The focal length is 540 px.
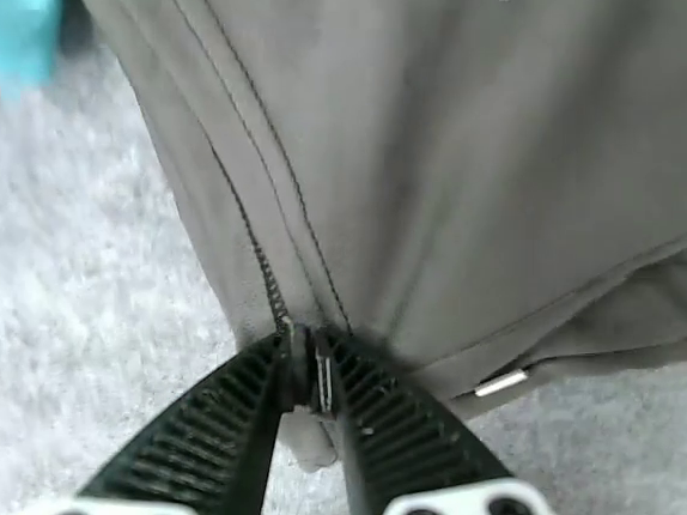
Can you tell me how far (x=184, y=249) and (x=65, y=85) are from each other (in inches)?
2.20

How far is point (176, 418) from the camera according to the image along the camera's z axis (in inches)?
3.72

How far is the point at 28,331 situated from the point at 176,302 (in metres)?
0.049

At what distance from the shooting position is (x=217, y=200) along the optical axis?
141 millimetres

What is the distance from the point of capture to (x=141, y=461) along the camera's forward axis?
0.085 m

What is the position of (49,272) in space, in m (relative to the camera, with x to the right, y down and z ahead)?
(-0.090, 0.005, 0.166)

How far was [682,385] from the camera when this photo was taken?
0.181m

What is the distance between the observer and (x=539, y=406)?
0.597 ft

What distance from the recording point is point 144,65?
0.135 meters

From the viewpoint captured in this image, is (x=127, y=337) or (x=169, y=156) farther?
(x=127, y=337)

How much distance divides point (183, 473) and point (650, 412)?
16.2 centimetres

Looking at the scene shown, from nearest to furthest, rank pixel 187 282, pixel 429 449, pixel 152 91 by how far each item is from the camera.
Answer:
1. pixel 429 449
2. pixel 152 91
3. pixel 187 282

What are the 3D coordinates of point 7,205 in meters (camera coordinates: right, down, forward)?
(-0.099, -0.015, 0.160)

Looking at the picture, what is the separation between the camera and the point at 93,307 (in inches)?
6.65

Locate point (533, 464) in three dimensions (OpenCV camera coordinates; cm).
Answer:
(6.5, 7.1, 19.0)

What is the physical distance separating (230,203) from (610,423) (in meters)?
0.144

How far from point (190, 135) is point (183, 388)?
8.5 cm

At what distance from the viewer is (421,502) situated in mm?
74

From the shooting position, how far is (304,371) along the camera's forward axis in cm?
12.1

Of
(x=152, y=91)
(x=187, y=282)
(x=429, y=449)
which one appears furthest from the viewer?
(x=187, y=282)

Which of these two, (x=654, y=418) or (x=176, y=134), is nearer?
(x=176, y=134)

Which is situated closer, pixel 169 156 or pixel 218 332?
pixel 169 156

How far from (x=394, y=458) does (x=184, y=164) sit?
3.60 inches
